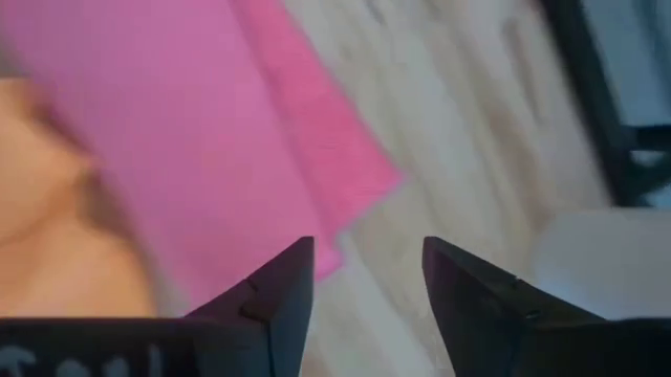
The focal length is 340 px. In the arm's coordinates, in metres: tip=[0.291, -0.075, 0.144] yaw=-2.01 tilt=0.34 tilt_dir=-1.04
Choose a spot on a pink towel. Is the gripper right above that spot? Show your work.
Pink towel: pixel (245, 165)
Spot straight below the gripper: (310, 198)
Gap right in the image ~ -0.049 m
Gap up in the image ~ 0.026 m
Image right, in the arm's axes = (cos(yaw), sin(yaw)) = (cos(-2.01), sin(-2.01)) = (-0.425, -0.905)
Image up, in the arm's axes = (-sin(yaw), cos(yaw)) = (0.905, -0.425)
Move = gap right * image right + gap up * image up = -0.049 * (-0.425, -0.905) + 0.026 * (0.905, -0.425) = (0.044, 0.033) m
Target = tip + move = (0.291, -0.075) + (0.044, 0.033) = (0.335, -0.042) m
Distance to move = sqrt(0.044**2 + 0.033**2) = 0.055 m
Lined up (within 0.02 m)? 0.055 >= 0.02, so no
